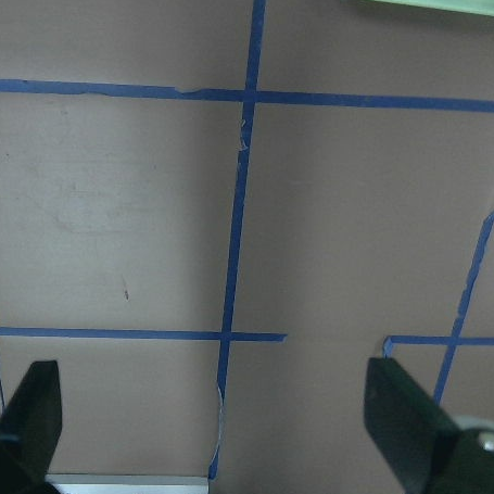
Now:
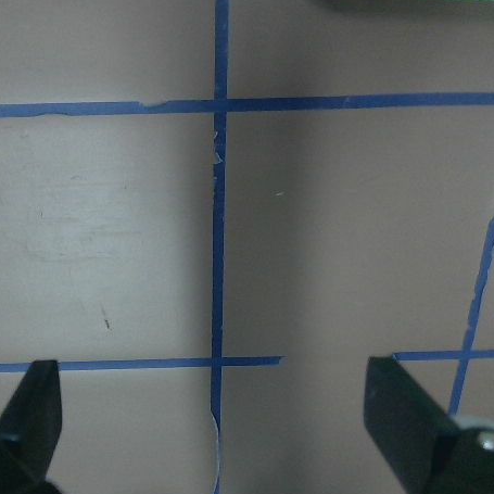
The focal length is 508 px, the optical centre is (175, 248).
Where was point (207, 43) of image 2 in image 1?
[243, 37]
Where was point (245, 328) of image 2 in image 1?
[255, 306]
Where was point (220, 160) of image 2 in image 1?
[246, 147]
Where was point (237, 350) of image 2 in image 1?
[245, 326]
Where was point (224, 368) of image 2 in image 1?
[232, 342]
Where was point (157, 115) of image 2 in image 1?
[191, 101]
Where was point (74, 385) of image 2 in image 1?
[90, 352]
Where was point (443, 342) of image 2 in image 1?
[434, 328]
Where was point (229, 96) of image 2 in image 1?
[259, 87]
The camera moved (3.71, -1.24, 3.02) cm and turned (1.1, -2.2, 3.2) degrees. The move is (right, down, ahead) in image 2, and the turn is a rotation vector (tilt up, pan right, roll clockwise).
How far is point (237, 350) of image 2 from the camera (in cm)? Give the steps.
In image 1: (245, 326)
Lens distortion: small
Corrected for the turn = (245, 326) rotated by (-1.1, 2.2, -3.2) degrees = (270, 332)
Parallax in x = 270 − 237 = 33 px
Pixels from centre = 270 − 175 = 95 px
Depth = (focal length × move right − pixels from centre × move ahead) ÷ parallax = (508 × 3.71 − 95 × 3.02) ÷ 33 = (1884.68 − 286.9) ÷ 33 = 1597.78 ÷ 33 = 48.4 cm
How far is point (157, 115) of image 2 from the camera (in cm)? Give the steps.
In image 1: (191, 101)
Lens distortion: small
Corrected for the turn = (191, 101) rotated by (-1.1, 2.2, -3.2) degrees = (202, 110)
Parallax in x = 202 − 157 = 45 px
Pixels from centre = 202 − 175 = 27 px
Depth = (focal length × move right − pixels from centre × move ahead) ÷ parallax = (508 × 3.71 − 27 × 3.02) ÷ 45 = (1884.68 − 81.54) ÷ 45 = 1803.14 ÷ 45 = 40.1 cm
